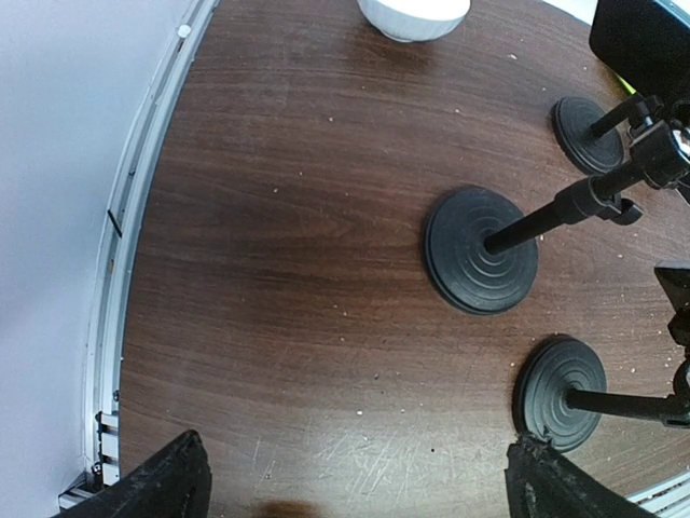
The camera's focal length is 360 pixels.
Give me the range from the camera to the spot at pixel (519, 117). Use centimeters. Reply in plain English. In this image, the depth of the spot at pixel (519, 117) is roughly 34.9 centimeters.
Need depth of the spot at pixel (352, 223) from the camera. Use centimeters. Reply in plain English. The spot at pixel (352, 223) is at a depth of 29.6 centimeters.
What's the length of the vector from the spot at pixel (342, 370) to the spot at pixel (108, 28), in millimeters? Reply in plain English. A string stretched from the spot at pixel (342, 370) to the spot at pixel (108, 28) would measure 370 millimeters.
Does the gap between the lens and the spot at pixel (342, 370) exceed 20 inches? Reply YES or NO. NO.
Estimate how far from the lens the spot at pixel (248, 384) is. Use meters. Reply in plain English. The distance between the lens and the spot at pixel (248, 384) is 0.260 meters.
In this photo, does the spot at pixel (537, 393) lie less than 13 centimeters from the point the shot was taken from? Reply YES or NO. NO.
